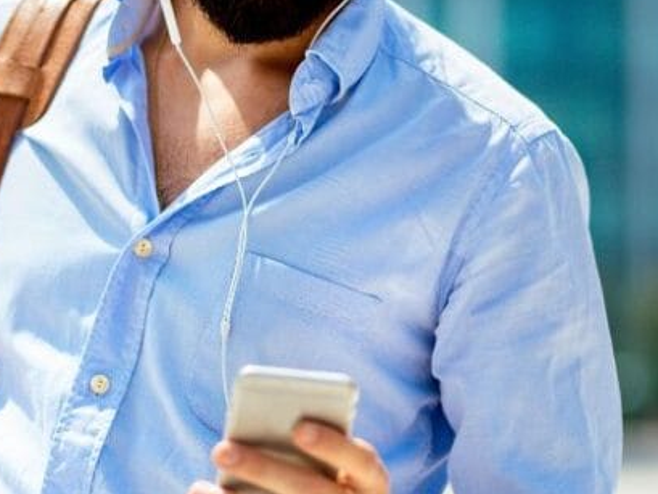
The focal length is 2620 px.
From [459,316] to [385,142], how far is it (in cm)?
18

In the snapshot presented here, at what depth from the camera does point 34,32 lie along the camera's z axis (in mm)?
2672

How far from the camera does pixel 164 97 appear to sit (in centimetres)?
260

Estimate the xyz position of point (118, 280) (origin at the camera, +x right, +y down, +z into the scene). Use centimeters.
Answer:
(-19, 3, 239)

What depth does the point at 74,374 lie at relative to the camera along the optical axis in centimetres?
239

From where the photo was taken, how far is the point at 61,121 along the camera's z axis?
258cm

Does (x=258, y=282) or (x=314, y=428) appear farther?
(x=258, y=282)

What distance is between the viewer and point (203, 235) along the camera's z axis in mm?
2380

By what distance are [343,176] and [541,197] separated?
0.18 m

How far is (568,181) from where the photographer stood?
93.2 inches

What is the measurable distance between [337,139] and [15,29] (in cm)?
45

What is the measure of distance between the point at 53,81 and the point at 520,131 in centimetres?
52

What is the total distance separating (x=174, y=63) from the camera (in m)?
2.63

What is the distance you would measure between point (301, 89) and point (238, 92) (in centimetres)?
14

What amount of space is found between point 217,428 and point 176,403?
0.04m

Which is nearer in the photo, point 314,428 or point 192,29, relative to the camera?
point 314,428

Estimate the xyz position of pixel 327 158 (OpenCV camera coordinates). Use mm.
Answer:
(-1, -81, 2395)

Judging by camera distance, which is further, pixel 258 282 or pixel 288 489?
pixel 258 282

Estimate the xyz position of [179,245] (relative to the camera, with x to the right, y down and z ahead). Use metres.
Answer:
(-0.14, 0.00, 2.38)

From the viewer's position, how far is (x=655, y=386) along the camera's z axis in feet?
199

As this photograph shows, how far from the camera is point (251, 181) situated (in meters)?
2.39
